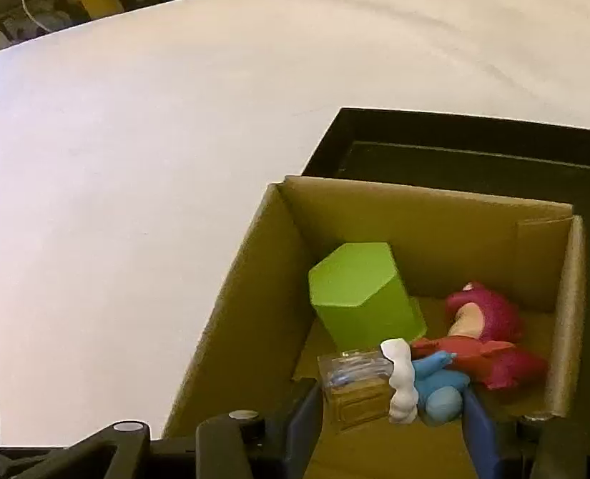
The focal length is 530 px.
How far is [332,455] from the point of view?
0.255 metres

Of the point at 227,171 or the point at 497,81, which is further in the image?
the point at 227,171

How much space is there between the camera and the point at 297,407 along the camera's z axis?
110 millimetres

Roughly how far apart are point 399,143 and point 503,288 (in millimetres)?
156

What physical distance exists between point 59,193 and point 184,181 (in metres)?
0.163

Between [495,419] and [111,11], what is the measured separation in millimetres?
1149

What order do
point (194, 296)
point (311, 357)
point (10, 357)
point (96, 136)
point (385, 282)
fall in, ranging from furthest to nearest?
1. point (96, 136)
2. point (10, 357)
3. point (194, 296)
4. point (311, 357)
5. point (385, 282)

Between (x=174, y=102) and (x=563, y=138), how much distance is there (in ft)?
1.196

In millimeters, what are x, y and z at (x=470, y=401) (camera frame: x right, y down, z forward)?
(39, 37, 113)

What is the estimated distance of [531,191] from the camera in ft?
1.037

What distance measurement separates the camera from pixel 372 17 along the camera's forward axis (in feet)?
1.564

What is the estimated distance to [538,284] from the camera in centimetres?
24.0

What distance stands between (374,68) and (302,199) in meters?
0.223

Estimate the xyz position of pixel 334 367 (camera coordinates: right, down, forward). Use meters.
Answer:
(0.009, 0.032, 0.131)

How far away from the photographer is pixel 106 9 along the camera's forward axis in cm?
101.4

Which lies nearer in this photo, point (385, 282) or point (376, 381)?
point (376, 381)

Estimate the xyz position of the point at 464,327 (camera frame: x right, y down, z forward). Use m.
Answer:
(0.081, 0.043, 0.245)

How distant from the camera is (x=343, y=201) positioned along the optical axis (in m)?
0.252

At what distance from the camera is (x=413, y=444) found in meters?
0.247

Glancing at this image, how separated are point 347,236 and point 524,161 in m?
0.147

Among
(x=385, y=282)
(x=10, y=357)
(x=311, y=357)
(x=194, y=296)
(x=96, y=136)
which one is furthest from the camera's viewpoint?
(x=96, y=136)

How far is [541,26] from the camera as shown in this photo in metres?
0.397
